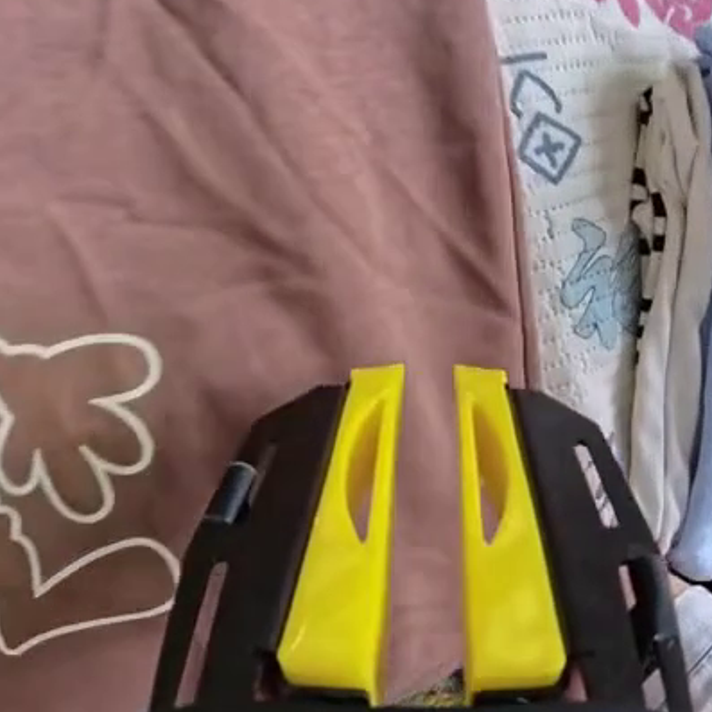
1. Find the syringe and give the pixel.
I don't see any syringe in this image.
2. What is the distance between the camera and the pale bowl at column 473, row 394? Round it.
There isn't a pale bowl in this view.
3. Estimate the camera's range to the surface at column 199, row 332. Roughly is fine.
188 millimeters
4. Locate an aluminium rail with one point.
I can't tell, because I don't see any aluminium rail.
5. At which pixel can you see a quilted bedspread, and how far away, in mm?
column 621, row 6, 206 millimeters
